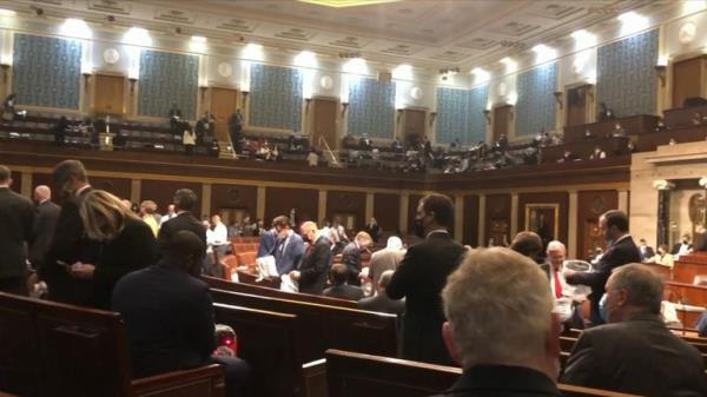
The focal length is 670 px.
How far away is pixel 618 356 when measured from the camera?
2.50m

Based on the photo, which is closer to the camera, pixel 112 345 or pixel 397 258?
pixel 112 345

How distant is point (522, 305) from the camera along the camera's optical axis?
4.32ft

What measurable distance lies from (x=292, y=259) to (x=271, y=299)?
3.70 metres

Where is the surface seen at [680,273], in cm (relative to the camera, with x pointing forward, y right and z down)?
(1050, 514, 119)

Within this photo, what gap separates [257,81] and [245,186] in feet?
19.7

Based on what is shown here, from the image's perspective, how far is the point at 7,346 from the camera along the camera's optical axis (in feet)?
10.7

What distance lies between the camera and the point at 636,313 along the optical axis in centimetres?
269

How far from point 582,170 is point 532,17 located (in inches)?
236

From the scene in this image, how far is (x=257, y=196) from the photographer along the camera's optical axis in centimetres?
2056

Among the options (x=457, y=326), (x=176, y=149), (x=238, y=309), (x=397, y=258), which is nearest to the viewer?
(x=457, y=326)

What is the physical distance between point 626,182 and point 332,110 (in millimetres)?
12882

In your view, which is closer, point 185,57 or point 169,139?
point 169,139

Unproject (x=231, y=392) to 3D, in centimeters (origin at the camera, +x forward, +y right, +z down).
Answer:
(358, -65, 104)

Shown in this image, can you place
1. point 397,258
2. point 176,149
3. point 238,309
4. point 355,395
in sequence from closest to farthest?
point 355,395
point 238,309
point 397,258
point 176,149

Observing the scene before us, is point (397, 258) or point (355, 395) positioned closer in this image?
point (355, 395)

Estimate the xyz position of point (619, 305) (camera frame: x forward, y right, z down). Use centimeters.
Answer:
(280, 111, 45)

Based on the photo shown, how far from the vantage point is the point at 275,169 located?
20.6 m

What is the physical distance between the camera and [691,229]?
14.9 metres

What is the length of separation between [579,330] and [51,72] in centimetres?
2130

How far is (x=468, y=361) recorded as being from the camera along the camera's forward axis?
1.34m

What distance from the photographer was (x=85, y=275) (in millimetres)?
3561

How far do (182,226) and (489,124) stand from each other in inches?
875
